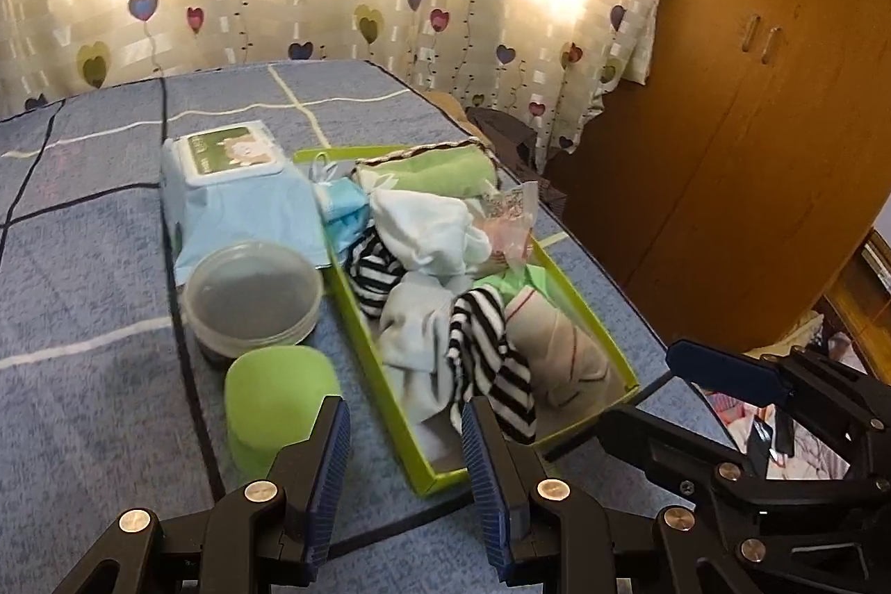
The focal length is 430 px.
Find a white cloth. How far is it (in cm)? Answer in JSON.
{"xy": [433, 237], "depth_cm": 24.1}
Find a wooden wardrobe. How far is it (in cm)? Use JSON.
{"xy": [723, 187], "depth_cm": 72.3}
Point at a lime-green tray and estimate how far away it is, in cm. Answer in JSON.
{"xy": [425, 479], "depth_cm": 18.7}
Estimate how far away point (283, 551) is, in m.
0.067
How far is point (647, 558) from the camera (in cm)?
6.0
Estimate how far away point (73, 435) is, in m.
0.177
